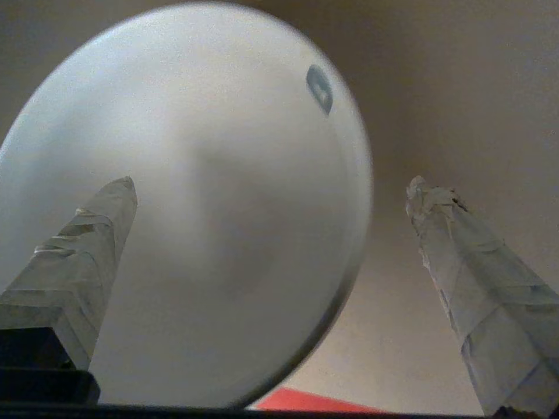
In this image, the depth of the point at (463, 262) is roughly 3.8 in.
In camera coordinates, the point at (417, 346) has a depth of 5.0 in.
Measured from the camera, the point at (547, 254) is 4.9 in away.
